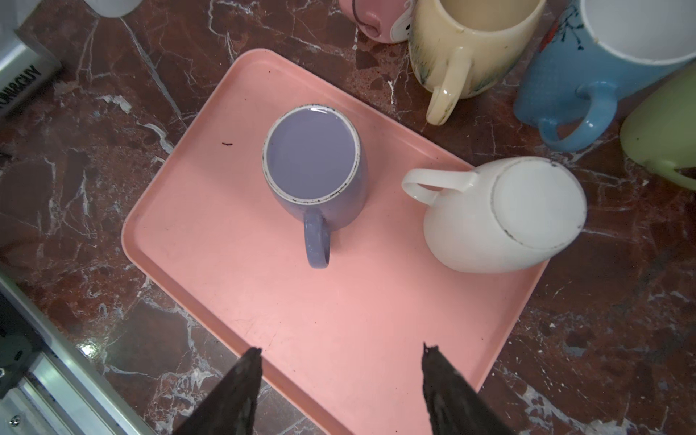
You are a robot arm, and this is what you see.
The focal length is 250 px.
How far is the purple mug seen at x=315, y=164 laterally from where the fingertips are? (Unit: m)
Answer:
The lateral offset of the purple mug seen at x=315, y=164 from the gripper fingertips is 0.015 metres to the left.
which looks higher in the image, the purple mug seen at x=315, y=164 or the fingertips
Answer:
The purple mug seen at x=315, y=164 is higher in the image.
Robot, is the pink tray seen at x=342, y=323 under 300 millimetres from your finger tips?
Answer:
Yes.
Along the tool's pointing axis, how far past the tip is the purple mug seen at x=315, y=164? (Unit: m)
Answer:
The forward distance from the fingertips along the gripper's pointing direction to the purple mug seen at x=315, y=164 is 0.116 metres.
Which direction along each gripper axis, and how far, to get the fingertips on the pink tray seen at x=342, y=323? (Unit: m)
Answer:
Measured from the fingertips in the end effector's frame, the pink tray seen at x=342, y=323 lies 0.005 metres to the right, 0.107 metres down and 0.111 metres forward.
